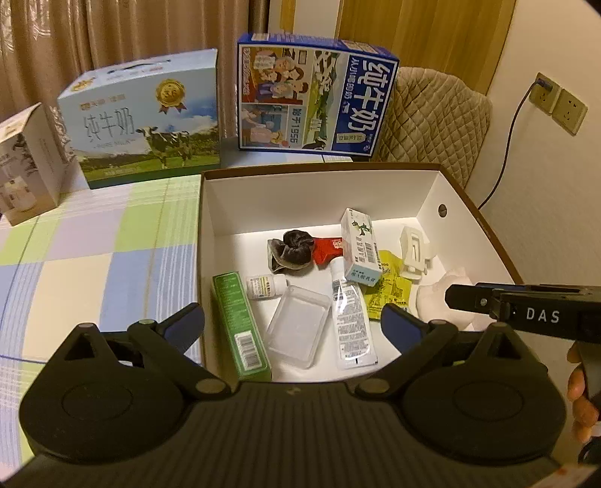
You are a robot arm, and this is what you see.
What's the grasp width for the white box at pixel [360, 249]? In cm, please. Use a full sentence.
The span of the white box at pixel [360, 249] from edge to edge is 4.4 centimetres.
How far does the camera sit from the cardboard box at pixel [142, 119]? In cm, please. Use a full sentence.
In this image, the depth of the cardboard box at pixel [142, 119] is roughly 37.1 centimetres.
